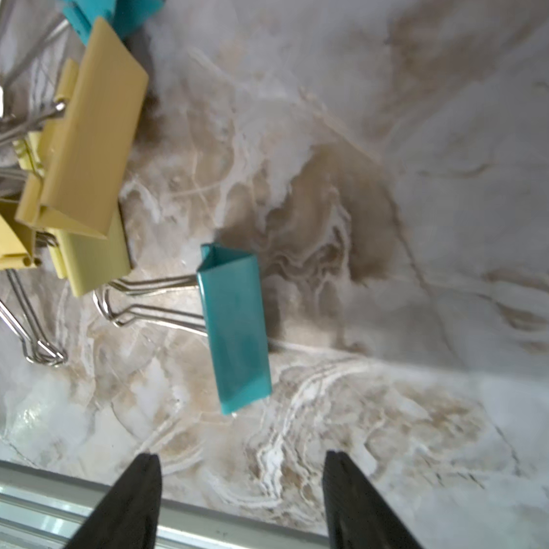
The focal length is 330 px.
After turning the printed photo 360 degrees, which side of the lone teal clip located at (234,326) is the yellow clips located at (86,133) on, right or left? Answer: left
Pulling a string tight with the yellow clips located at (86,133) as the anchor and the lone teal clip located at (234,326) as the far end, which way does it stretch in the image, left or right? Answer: right
